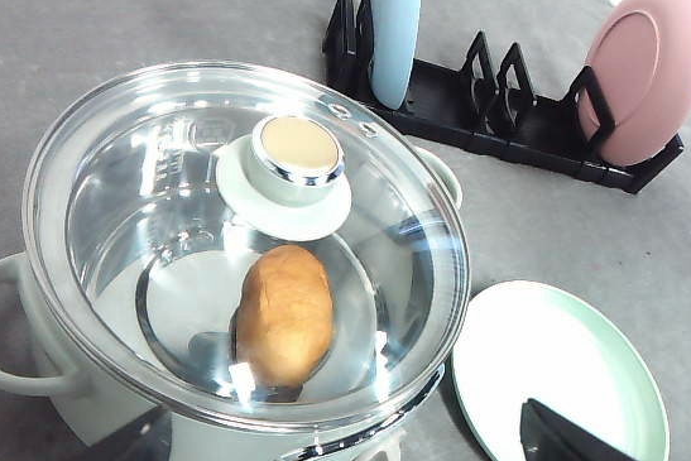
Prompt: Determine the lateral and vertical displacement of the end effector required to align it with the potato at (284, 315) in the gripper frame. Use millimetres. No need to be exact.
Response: 38 mm to the left, then 63 mm down

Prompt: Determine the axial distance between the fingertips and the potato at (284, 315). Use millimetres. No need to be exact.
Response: 199 mm

